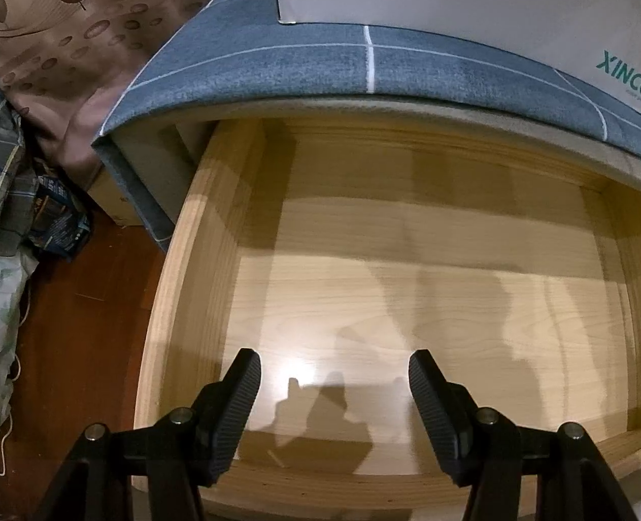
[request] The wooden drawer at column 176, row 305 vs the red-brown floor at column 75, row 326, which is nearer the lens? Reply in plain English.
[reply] I'd say the wooden drawer.
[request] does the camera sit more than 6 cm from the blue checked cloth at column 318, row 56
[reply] Yes
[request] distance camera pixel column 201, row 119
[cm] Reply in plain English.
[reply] Its depth is about 12.3 cm.
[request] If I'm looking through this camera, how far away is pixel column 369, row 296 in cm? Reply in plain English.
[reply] I'd say 22.1 cm.
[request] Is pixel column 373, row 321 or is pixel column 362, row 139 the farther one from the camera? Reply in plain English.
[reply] Pixel column 362, row 139, it's more distant.
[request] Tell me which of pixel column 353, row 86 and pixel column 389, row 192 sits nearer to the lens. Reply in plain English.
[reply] I'd say pixel column 353, row 86.
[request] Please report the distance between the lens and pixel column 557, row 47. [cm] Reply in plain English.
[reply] It's about 11.8 cm away.
